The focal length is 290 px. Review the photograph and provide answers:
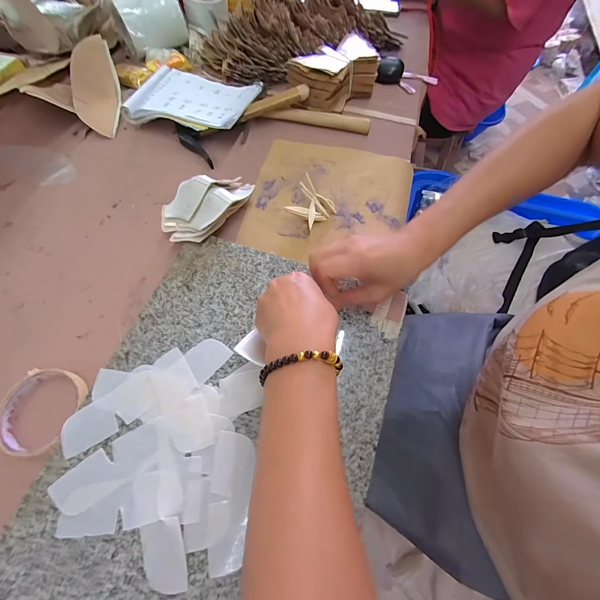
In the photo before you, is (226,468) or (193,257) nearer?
(226,468)

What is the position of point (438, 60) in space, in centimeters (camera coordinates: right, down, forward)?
(38.0, -65.7, 79.0)

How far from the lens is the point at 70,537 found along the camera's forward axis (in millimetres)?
251

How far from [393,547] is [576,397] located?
0.298 m

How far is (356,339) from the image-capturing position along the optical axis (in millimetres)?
332

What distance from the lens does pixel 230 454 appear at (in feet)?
0.917

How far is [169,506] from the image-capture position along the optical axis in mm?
257

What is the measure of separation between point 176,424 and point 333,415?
186 mm

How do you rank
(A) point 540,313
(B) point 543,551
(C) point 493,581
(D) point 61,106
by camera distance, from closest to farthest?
1. (B) point 543,551
2. (A) point 540,313
3. (C) point 493,581
4. (D) point 61,106

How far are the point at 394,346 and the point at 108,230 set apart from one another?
431 millimetres

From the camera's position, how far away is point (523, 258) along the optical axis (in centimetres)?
72.2

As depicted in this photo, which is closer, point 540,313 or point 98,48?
point 540,313

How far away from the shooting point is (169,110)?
1.558ft

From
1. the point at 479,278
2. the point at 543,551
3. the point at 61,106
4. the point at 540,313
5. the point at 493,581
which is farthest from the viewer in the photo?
the point at 479,278

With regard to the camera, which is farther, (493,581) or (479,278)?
(479,278)

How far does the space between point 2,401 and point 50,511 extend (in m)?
0.142

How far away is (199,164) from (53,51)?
0.318m

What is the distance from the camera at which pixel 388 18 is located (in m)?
0.729

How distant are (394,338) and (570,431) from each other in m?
0.175

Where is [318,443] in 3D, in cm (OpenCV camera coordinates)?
(1.1, 8.5, 17.0)

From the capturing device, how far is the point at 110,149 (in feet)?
1.555

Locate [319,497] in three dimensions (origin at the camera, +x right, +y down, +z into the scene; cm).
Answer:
(1.0, 10.3, 15.1)

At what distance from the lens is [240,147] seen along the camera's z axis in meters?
0.508
